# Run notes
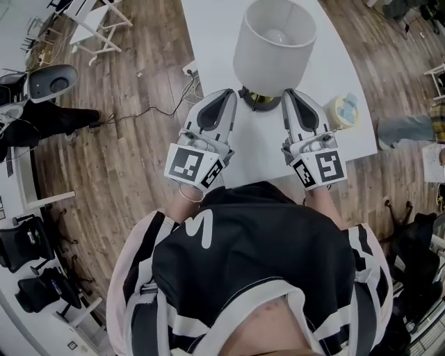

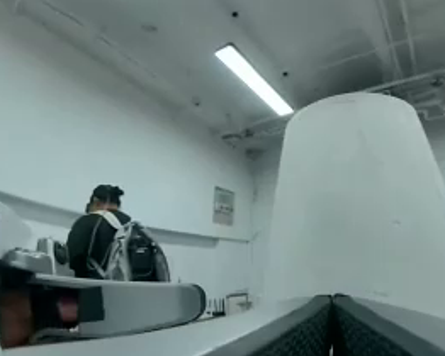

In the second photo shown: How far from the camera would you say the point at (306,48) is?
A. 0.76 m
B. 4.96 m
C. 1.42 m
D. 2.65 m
D
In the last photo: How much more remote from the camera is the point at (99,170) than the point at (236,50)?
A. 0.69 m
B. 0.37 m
A
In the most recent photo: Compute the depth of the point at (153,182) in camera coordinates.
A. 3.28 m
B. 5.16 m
A
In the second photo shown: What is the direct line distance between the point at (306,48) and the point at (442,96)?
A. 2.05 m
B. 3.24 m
A
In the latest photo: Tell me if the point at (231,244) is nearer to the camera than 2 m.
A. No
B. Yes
A
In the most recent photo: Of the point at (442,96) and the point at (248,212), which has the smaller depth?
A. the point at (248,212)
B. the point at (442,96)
B
